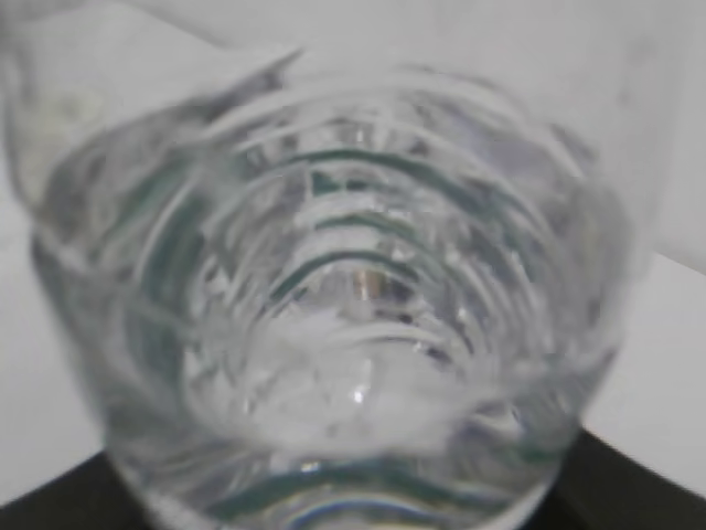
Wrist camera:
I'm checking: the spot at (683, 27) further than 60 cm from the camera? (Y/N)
N
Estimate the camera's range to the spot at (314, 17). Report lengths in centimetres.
Maybe 56.8 cm.
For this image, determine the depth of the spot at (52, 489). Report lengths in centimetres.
Roughly 6.6 cm from the viewpoint.
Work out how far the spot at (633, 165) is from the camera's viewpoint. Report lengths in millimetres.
Roughly 453 mm.
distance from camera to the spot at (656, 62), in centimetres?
40.5 cm from the camera.
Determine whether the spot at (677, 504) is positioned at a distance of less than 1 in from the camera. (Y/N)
N
